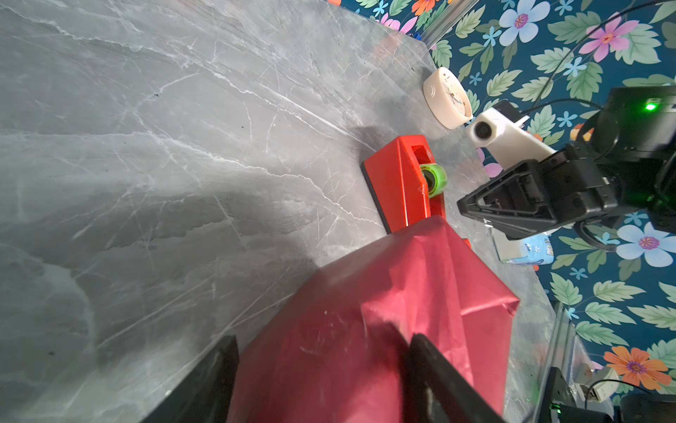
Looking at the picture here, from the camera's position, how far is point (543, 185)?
0.23 metres

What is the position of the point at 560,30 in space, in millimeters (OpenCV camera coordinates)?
(494, -357, 494)

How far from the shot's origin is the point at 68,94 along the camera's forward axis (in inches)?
6.46

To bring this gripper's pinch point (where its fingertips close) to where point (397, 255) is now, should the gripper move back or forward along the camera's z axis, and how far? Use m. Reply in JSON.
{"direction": "forward", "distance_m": 0.022}

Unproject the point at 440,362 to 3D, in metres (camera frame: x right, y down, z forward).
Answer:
(0.038, 0.045, 0.076)

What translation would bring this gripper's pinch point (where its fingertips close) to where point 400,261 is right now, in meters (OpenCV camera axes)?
(0.037, -0.029, 0.018)

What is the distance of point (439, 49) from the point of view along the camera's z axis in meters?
0.66

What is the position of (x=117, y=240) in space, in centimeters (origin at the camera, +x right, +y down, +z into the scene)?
(-13.6, 1.7, 15.5)

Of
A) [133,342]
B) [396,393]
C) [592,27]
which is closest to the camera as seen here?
[396,393]

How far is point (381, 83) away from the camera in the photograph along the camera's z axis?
0.42 metres

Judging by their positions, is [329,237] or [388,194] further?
[388,194]

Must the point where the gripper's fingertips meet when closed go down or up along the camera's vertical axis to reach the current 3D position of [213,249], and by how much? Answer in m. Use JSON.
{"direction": "up", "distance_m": 0.025}

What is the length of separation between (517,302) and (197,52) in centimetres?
31.6

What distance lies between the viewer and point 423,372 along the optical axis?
81 mm

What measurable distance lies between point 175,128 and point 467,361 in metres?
0.24

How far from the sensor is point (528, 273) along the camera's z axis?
0.54 meters

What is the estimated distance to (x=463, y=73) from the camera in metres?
0.64

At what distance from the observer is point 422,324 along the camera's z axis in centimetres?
10.0

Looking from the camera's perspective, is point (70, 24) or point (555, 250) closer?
point (70, 24)

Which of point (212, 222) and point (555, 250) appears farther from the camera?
point (555, 250)

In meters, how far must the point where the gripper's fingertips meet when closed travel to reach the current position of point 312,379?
0.01

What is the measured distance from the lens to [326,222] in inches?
10.08

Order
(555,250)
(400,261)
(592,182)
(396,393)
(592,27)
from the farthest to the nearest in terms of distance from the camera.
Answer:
1. (555,250)
2. (592,27)
3. (592,182)
4. (400,261)
5. (396,393)

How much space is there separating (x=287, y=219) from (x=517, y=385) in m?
0.44

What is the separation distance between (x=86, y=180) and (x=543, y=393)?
25.94 inches

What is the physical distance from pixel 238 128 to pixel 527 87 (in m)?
0.68

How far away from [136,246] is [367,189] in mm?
244
